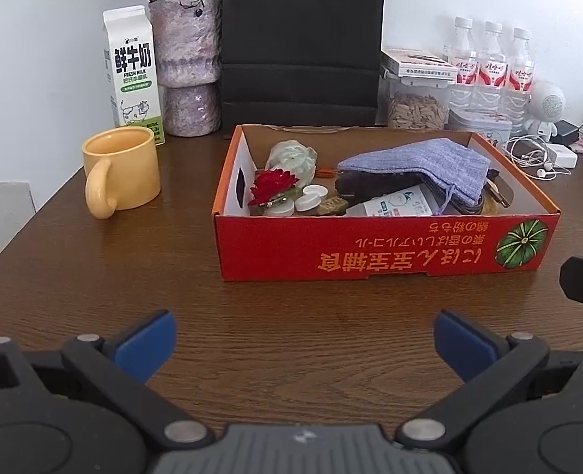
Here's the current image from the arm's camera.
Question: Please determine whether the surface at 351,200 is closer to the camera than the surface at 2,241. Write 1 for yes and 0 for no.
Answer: 1

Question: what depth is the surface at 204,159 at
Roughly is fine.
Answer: 60 centimeters

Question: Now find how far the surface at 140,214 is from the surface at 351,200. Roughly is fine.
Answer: 25 centimeters

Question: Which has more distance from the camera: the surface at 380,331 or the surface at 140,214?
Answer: the surface at 140,214

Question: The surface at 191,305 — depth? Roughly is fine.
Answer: 34 centimeters

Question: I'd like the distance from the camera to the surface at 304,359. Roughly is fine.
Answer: 29 centimeters

